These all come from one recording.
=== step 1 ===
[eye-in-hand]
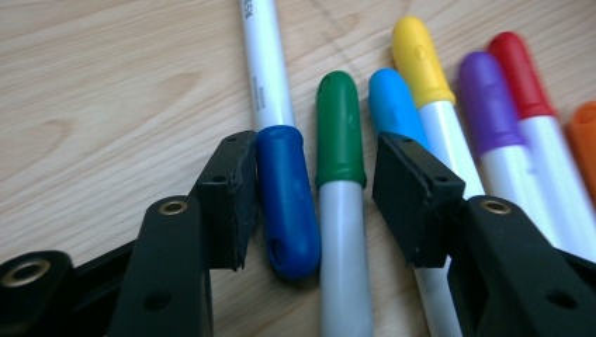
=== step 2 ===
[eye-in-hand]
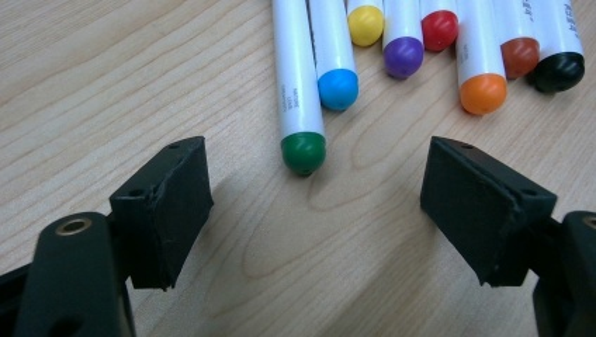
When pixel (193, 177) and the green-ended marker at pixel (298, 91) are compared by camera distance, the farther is the green-ended marker at pixel (298, 91).
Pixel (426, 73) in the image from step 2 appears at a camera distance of 12.6 cm.
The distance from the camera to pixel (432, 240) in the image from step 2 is 9.8 cm.
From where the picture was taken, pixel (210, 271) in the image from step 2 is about 9.3 cm away.
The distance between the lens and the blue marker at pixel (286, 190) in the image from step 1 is 9.6 cm.
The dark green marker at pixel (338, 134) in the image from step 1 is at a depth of 10.8 cm.
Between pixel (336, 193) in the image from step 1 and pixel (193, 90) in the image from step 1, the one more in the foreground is pixel (336, 193) in the image from step 1.
